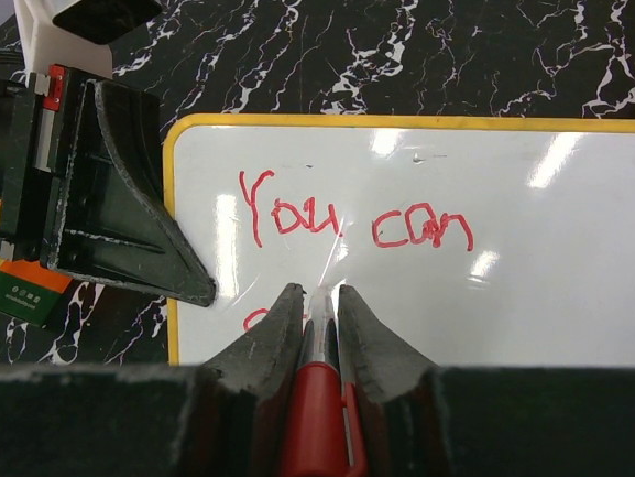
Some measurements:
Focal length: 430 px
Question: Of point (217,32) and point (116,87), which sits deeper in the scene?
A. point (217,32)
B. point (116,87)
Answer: A.

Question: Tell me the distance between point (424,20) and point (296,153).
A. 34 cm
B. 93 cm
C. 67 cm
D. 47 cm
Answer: A.

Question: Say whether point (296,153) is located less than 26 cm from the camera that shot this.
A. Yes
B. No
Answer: A.

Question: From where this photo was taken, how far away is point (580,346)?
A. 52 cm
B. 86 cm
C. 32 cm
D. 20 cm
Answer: D.

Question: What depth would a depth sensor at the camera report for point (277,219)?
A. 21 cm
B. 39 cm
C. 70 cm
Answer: A.

